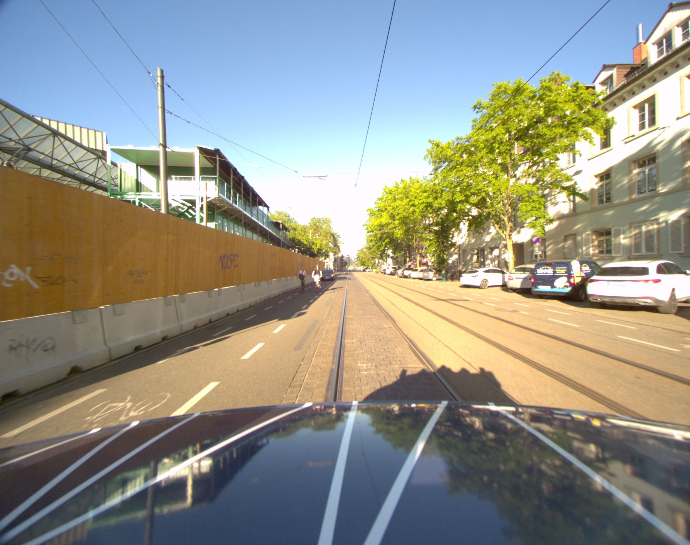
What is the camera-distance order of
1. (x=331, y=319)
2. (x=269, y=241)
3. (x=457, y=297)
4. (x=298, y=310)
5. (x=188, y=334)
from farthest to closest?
(x=269, y=241) > (x=457, y=297) > (x=298, y=310) > (x=331, y=319) > (x=188, y=334)

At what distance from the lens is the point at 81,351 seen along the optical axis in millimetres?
4558

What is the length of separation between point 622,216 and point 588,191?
9.34ft

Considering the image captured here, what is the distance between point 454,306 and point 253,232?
22533 millimetres

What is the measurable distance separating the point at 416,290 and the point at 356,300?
7429 millimetres

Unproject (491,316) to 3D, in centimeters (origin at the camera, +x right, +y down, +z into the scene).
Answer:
(521, 156, 913)

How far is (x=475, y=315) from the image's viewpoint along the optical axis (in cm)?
909

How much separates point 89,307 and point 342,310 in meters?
7.31

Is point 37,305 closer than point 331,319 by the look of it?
Yes

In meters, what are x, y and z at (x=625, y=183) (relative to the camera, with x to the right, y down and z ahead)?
(14.94, -4.73, 13.25)

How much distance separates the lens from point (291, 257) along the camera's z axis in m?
20.1

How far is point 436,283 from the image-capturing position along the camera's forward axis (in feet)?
91.3

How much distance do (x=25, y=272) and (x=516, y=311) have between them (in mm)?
13177

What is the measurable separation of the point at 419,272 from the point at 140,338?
32.9 m

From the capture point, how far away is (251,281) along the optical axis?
12166 mm

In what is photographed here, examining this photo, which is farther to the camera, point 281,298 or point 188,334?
point 281,298

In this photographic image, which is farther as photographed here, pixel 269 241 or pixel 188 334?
pixel 269 241

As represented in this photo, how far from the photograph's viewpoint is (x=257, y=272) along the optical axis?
13.0 metres

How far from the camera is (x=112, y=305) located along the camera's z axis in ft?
17.1

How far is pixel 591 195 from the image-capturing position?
1526 centimetres

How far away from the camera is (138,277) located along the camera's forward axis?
19.1ft

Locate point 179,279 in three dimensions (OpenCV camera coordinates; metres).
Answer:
(-4.35, 0.18, 7.18)

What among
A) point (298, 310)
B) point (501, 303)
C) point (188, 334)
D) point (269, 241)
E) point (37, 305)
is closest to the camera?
point (37, 305)
